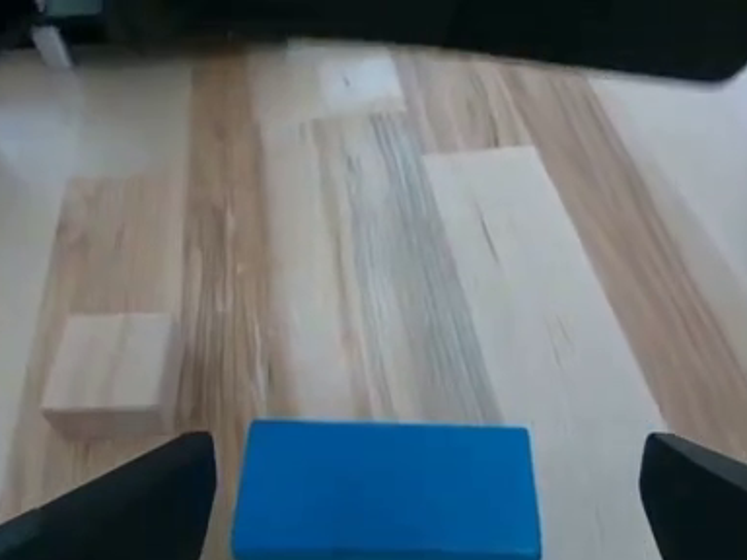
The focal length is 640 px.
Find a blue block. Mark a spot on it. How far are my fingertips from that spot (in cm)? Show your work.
Where the fingertips would meet: at (433, 463), depth: about 10.9 cm
Blue block: at (388, 508), depth: about 12.3 cm
Ahead = object depth - fingertip depth = 12.3 - 10.9 = 1.4 cm
Right of the fingertips: about -0.7 cm
Down from the fingertips: about 1.1 cm
Distance = sqrt(ahead^2 + right^2 + down^2) = sqrt(1.4^2 + (-0.7)^2 + 1.1^2) = 1.9 cm
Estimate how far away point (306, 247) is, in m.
0.208
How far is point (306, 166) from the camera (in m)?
0.233
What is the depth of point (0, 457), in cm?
16.4
